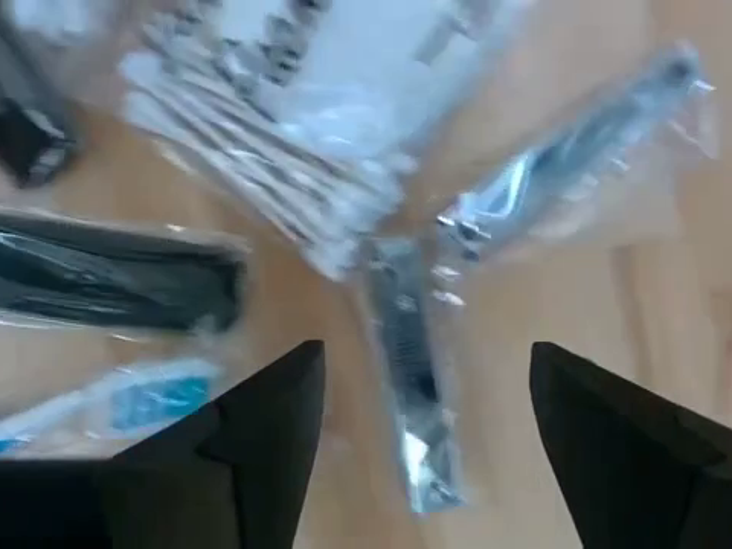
Operator: Is pixel x=520, y=519 at a shallower depth than pixel x=319, y=25?
Robot: no
Operator: Which is farther out, the wrapped nail clipper at x=406, y=374 or pixel x=281, y=48?
Robot: the wrapped nail clipper at x=406, y=374
Operator: Need depth of pixel x=284, y=144 from the camera. Roughly is fine.
Robot: around 13 centimetres
Operator: Estimate the true distance between the wrapped nail clipper at x=406, y=374 and pixel x=93, y=447. Roughly is fine.
Robot: around 10 centimetres
Operator: What is the distance between pixel x=243, y=235 and pixel x=319, y=25, measured point to point? Roughly is fine.
Robot: around 6 centimetres
Operator: Range to pixel x=243, y=235? Roughly is fine.
Robot: around 15 centimetres
Operator: From this vantage point, how far off is pixel x=2, y=192? Roughly is fine.
Robot: around 15 centimetres
